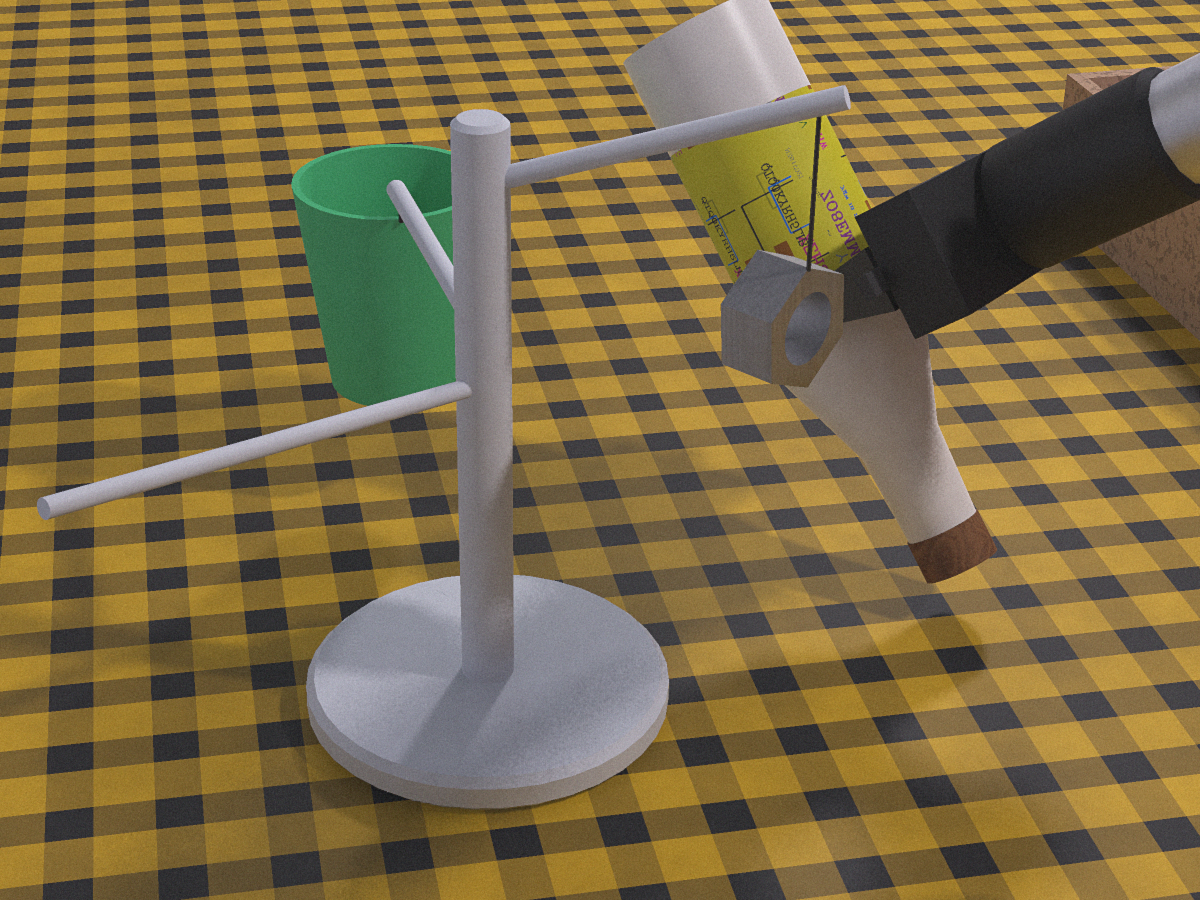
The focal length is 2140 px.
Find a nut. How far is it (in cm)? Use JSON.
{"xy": [781, 319], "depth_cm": 66.8}
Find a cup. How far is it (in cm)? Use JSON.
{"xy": [378, 269], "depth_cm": 82.3}
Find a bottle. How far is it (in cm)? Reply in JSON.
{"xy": [773, 216], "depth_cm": 79.0}
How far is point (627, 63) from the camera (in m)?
0.809
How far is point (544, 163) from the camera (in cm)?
66.9
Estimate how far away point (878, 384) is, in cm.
79.8
